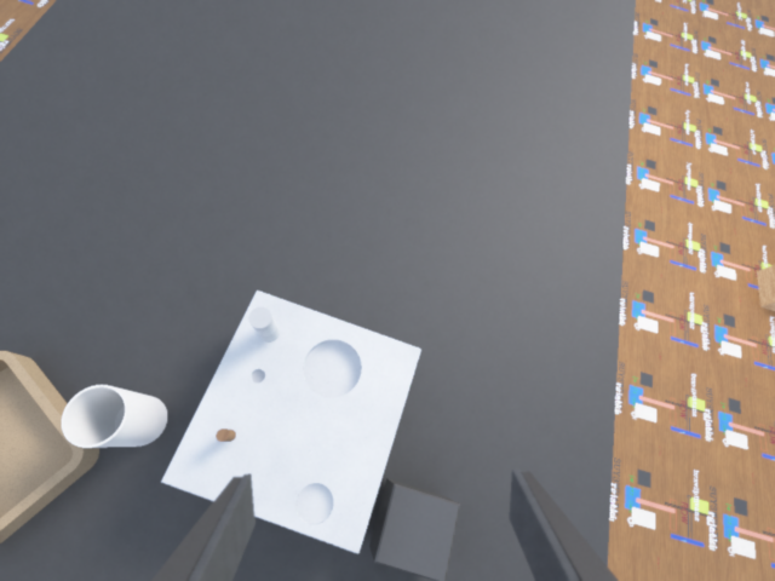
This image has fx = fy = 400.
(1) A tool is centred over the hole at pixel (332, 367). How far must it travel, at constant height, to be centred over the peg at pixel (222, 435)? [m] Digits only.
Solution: 0.075
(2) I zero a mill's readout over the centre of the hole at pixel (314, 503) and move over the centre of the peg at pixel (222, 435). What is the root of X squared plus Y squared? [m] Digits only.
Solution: 0.067
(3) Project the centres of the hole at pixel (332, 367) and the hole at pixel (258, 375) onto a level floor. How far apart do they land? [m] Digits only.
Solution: 0.049
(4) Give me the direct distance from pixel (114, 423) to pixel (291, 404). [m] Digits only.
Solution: 0.143
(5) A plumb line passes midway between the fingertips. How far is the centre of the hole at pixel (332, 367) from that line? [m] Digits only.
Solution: 0.064
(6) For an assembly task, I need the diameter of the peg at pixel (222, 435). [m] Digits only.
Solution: 0.007
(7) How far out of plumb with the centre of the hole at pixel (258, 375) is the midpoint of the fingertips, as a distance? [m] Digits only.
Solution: 0.086
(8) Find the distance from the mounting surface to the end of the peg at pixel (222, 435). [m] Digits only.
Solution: 0.018
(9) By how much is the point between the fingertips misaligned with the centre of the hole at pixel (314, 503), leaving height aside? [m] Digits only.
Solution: 0.033
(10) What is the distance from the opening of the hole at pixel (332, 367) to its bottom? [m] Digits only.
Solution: 0.008
